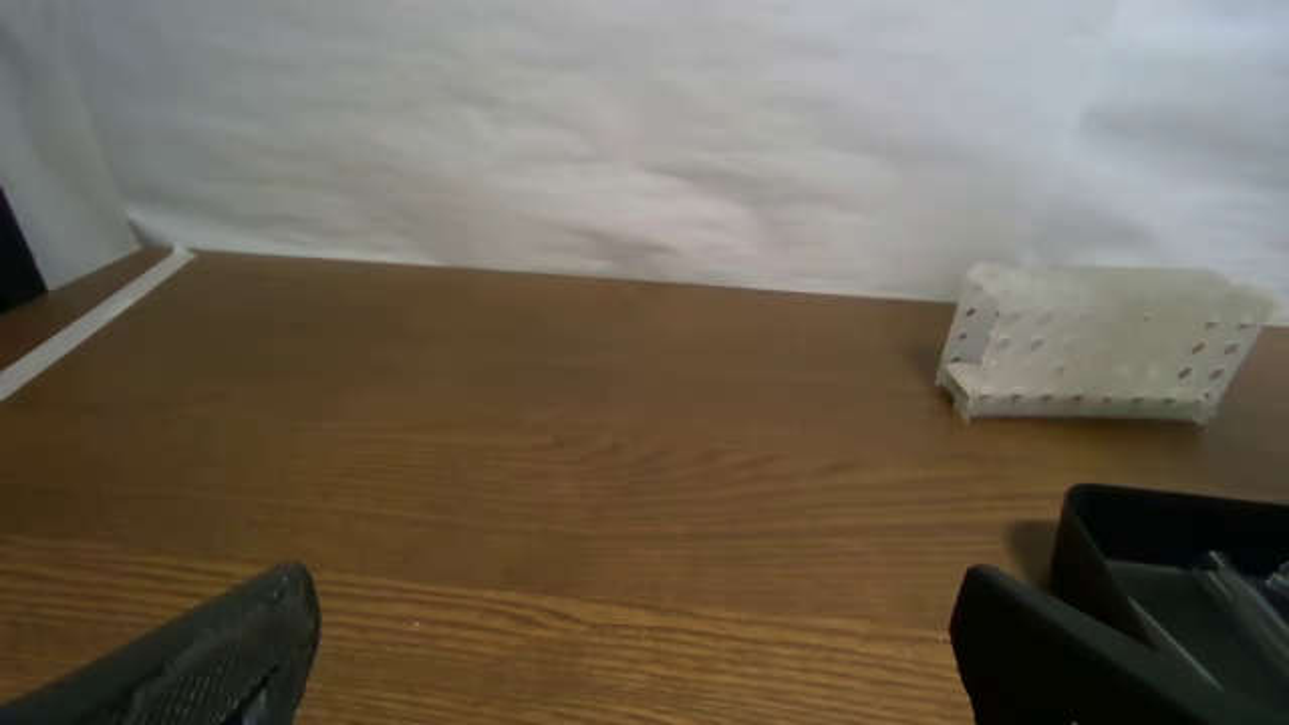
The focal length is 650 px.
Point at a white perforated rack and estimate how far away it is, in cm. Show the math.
Position in the image: (1080, 341)
Endpoints: (1102, 415), (1106, 268)
Apparent span = sqrt((1106 - 1102)^2 + (415 - 268)^2) = 147 px
Physical span ≈ 10.0 cm
Depth = focal length * physical span / apparent span = 650 * 10.0 / 147 = 44.2 cm
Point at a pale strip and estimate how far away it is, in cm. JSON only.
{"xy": [95, 319], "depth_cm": 53.9}
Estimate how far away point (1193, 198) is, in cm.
55.2
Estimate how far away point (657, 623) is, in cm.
29.6
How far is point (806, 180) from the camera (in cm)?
58.1
